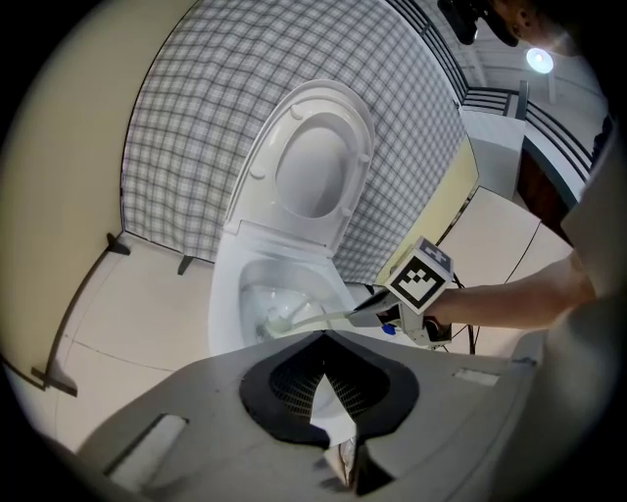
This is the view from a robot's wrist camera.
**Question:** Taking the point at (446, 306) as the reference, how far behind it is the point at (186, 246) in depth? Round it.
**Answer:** 18 inches

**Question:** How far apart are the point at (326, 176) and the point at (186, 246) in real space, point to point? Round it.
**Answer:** 29 inches

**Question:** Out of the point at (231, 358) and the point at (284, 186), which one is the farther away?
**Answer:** The point at (284, 186)

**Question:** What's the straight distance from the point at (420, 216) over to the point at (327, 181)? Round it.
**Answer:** 41 inches

